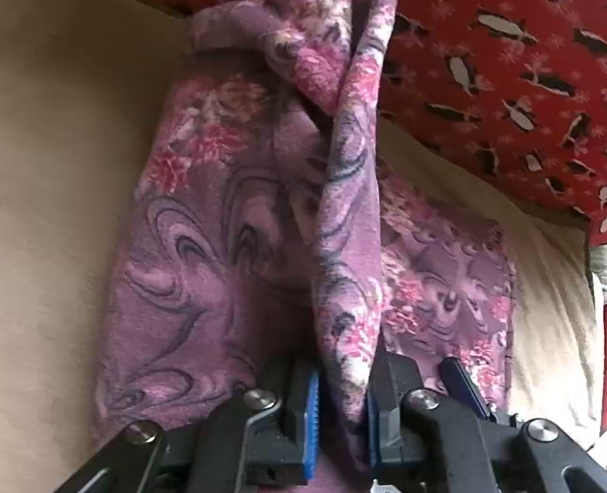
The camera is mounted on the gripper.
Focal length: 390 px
Is point (433, 19) more remote from the camera than point (384, 159)? Return JSON. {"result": false}
Need depth of point (311, 18) from the camera. (in inches) Return JSON. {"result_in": 5.0}
At what distance from the camera does point (483, 182) appear? (in inches) Return JSON. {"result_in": 15.2}
So how far away from us is point (428, 403) in this picture? (in inches) Return JSON. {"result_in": 3.0}
Estimate the camera's range to point (423, 242). (in inches) Return JSON. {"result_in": 11.8}
Estimate depth: point (144, 216). (in inches) Return JSON. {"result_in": 5.4}
need distance point (433, 19) to point (144, 216)
(in inches) Return JSON. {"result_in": 10.4}
